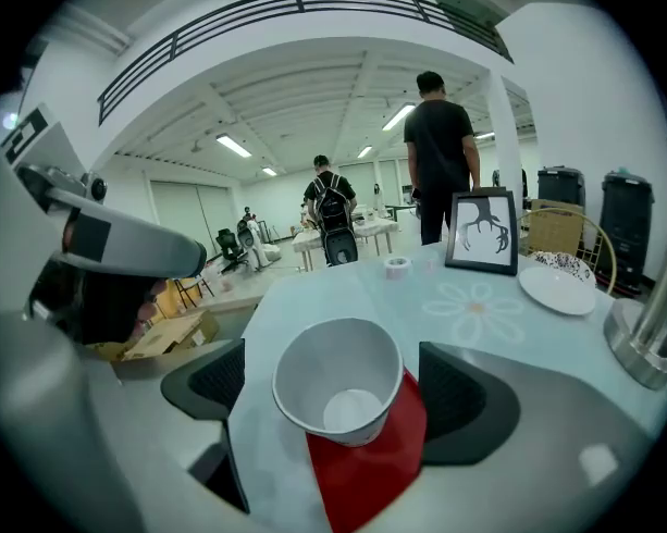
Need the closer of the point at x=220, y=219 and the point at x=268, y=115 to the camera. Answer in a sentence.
Between the point at x=268, y=115 and the point at x=220, y=219, the nearer to the camera turns out to be the point at x=268, y=115.
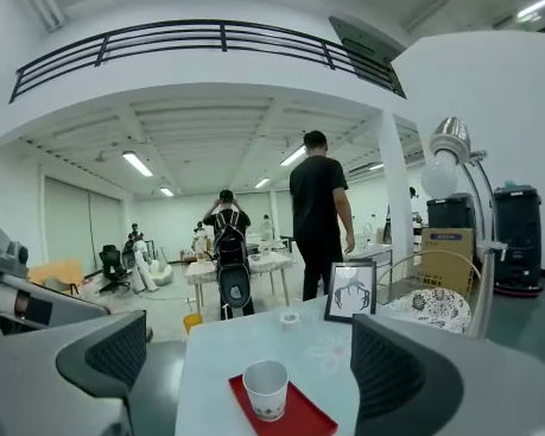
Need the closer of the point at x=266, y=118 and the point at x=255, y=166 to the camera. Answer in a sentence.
Between the point at x=255, y=166 and the point at x=266, y=118, the nearer to the camera turns out to be the point at x=266, y=118.
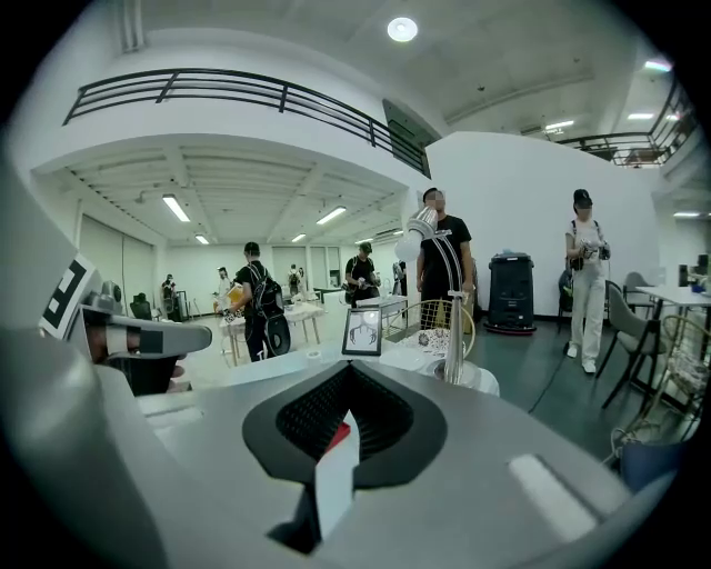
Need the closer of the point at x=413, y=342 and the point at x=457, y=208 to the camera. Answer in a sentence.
Between the point at x=457, y=208 and the point at x=413, y=342, the nearer to the camera turns out to be the point at x=413, y=342.
